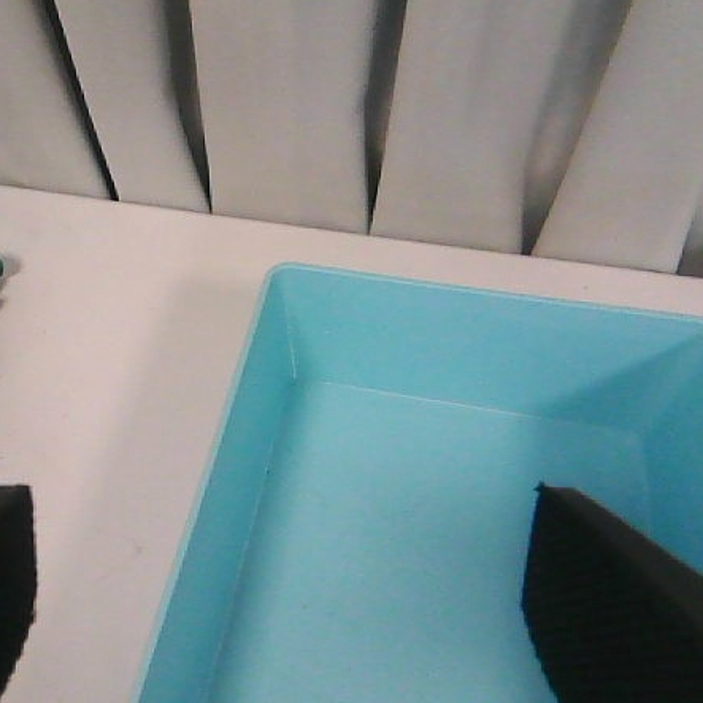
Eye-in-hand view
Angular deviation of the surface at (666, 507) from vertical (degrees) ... 3
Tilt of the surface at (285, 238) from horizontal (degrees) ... 0
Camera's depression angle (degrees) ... 53
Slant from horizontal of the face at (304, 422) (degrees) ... 1
